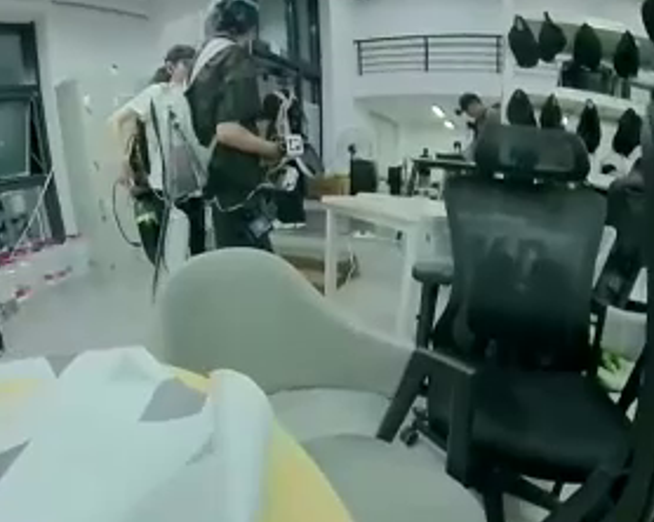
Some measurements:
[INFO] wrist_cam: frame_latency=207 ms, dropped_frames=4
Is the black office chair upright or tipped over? The black office chair is standing upright.
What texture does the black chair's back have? It has a see-through mesh texture.
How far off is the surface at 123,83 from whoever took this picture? approximately 2.84m
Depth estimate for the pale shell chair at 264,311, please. approximately 0.61m
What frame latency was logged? 207 ms
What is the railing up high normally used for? It is normally used to keep people from falling off the upper level.
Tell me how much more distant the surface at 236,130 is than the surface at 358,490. approximately 0.77m
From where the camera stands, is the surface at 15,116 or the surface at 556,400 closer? the surface at 556,400
